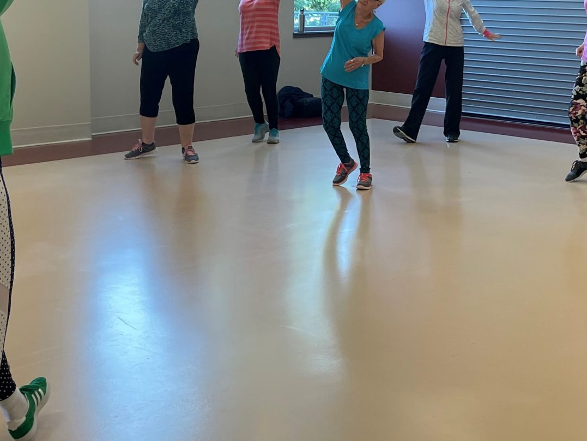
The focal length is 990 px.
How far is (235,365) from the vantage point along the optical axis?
354cm

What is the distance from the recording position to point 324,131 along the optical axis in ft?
26.4

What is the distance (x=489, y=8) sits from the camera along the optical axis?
961 centimetres

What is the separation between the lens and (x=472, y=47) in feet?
32.3

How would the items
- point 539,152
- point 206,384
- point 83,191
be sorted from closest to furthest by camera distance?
point 206,384 < point 83,191 < point 539,152

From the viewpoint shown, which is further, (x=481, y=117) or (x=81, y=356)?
(x=481, y=117)

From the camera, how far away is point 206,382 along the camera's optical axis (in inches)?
134

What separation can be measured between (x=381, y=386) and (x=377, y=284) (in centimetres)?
108

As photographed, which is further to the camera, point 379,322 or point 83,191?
point 83,191

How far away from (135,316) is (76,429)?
39.0 inches

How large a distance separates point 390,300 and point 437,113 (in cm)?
606

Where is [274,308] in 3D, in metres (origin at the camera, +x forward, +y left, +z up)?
(4.10, 0.07, -0.35)

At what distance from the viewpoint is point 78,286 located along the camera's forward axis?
14.7ft

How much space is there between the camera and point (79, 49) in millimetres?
8325

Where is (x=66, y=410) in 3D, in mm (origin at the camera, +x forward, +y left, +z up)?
(3252, 687, -571)

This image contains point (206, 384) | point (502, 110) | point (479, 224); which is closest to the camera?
point (206, 384)

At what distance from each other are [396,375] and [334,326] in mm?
533

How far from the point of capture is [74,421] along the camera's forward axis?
3173 millimetres

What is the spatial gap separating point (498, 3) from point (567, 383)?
22.6ft

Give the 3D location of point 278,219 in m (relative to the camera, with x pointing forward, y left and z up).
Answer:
(5.53, 0.07, 0.01)

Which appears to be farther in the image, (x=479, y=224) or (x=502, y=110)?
(x=502, y=110)

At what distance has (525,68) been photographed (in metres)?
9.41

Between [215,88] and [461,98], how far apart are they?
2385 mm
